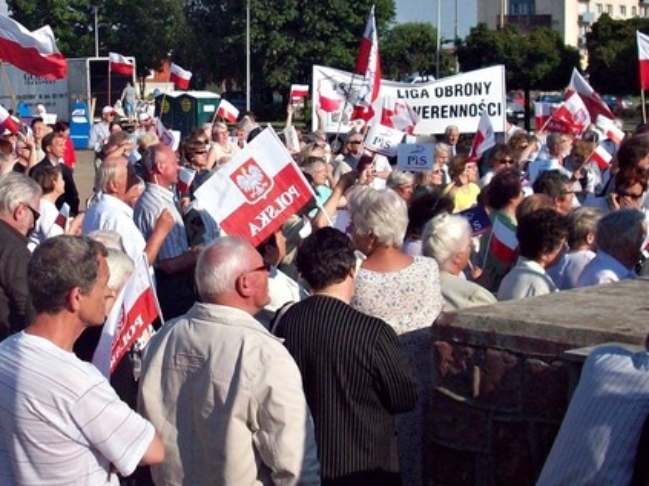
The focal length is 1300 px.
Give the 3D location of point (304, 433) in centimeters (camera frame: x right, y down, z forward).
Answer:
(-7, 63, 432)

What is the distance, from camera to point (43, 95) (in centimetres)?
2019

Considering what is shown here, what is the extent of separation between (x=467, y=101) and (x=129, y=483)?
10945 mm

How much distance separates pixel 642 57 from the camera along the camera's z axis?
18826mm

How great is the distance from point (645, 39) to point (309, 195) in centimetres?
1290

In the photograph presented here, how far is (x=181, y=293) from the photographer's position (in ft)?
24.4

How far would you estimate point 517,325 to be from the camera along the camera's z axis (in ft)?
15.9

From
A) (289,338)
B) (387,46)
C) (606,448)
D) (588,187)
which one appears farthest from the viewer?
(387,46)

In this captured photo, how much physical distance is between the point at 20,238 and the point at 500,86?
389 inches

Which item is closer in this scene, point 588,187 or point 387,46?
point 588,187

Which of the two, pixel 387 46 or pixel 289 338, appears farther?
pixel 387 46

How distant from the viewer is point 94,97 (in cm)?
5539

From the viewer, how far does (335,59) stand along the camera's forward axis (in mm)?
67379

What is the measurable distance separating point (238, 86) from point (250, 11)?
4700 mm

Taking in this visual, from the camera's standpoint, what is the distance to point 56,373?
3900 millimetres

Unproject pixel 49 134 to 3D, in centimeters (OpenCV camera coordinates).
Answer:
(-268, -106, 1250)

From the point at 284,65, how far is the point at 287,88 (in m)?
1.21

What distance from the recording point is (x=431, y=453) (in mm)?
5232

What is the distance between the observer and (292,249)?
884 cm

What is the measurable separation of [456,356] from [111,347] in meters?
1.39

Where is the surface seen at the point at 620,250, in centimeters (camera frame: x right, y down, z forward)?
(151, 4, 685)

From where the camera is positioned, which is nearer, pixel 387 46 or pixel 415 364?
pixel 415 364

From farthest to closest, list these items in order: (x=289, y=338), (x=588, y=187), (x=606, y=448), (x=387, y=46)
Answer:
(x=387, y=46) > (x=588, y=187) > (x=289, y=338) > (x=606, y=448)
